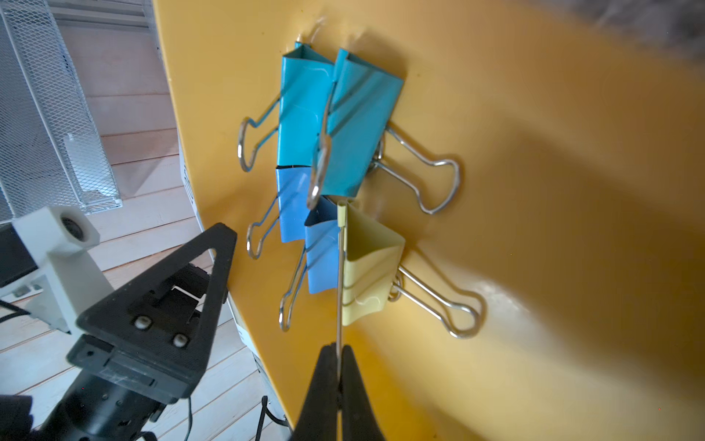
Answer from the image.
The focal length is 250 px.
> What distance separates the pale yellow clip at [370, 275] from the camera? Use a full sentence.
The pale yellow clip at [370, 275] has a depth from the camera of 4.2 inches.
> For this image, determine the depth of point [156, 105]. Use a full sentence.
Seen from the camera, point [156, 105] lies at a depth of 21.4 inches.
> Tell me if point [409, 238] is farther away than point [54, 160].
No
